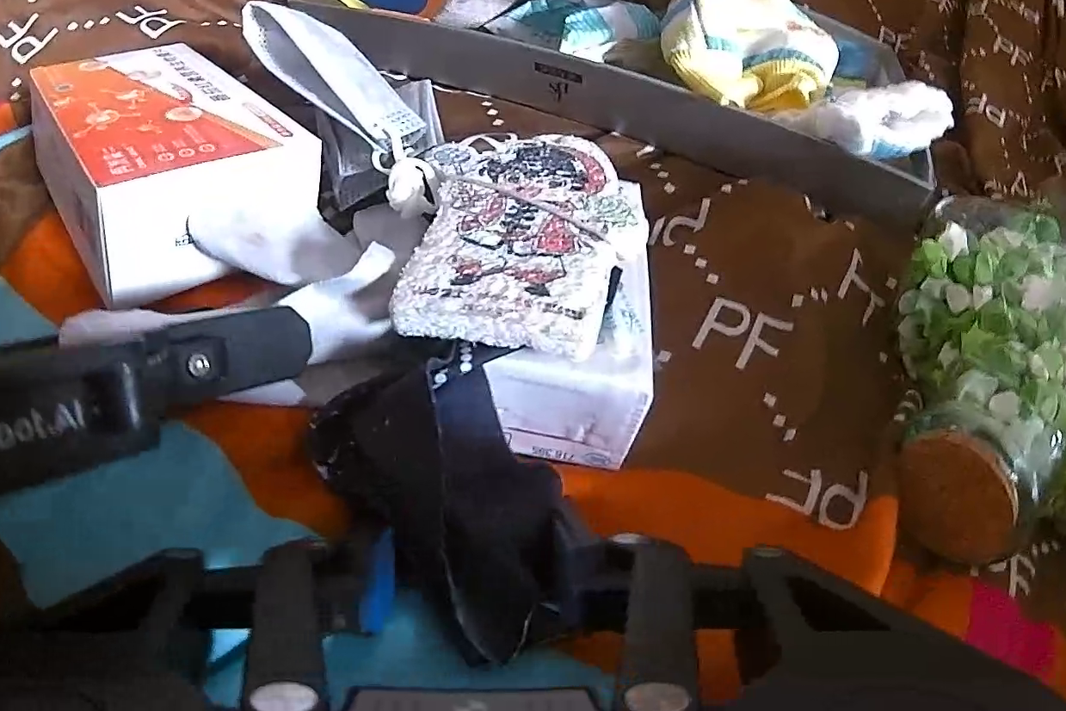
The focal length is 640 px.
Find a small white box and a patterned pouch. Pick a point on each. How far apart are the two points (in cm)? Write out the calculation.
Small white box: pixel (576, 400), depth: about 16.6 cm
Patterned pouch: pixel (524, 245), depth: about 17.2 cm
Difference in the image plane: about 4.4 cm
Depth difference = 17.2 - 16.6 = 0.6 cm
Straight-line distance = sqrt(difference in the image plane^2 + depth difference^2) = sqrt(4.4^2 + 0.6^2) = 4.4 cm
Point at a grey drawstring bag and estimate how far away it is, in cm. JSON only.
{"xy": [326, 82], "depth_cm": 20.0}
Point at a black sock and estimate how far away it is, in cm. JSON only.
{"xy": [455, 495], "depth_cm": 13.5}
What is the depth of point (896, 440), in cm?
17.0
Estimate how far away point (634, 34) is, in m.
0.278
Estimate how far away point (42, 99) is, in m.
0.185
